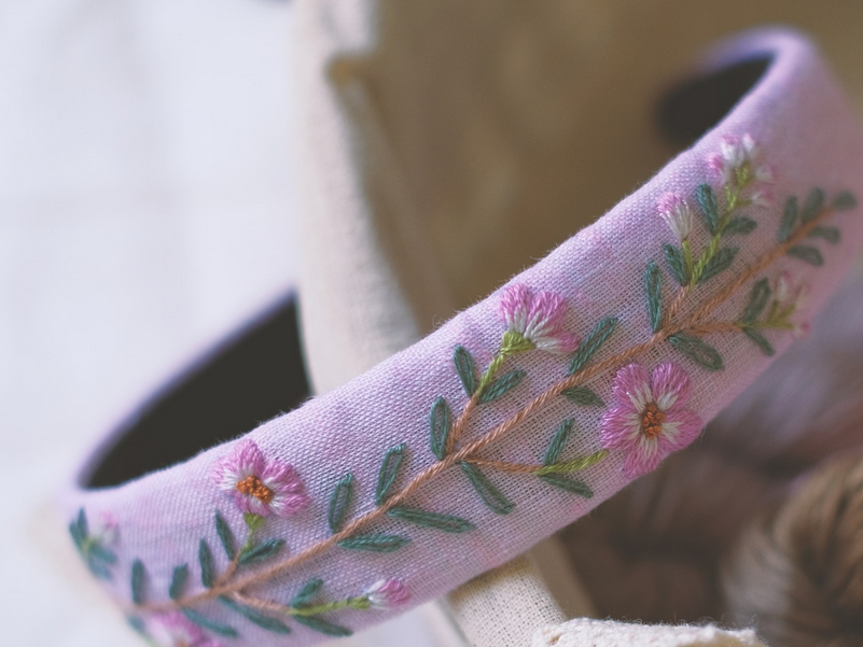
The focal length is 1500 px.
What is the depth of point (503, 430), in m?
0.225
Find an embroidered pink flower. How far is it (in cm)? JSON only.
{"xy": [648, 416], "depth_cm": 23.0}
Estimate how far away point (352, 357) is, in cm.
25.8
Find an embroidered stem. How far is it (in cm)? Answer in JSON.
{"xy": [506, 427], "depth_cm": 22.5}
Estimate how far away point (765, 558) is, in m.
0.276
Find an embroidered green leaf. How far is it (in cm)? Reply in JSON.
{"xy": [432, 519], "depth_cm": 22.6}
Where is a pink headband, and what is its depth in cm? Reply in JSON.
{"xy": [484, 392], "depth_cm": 22.3}
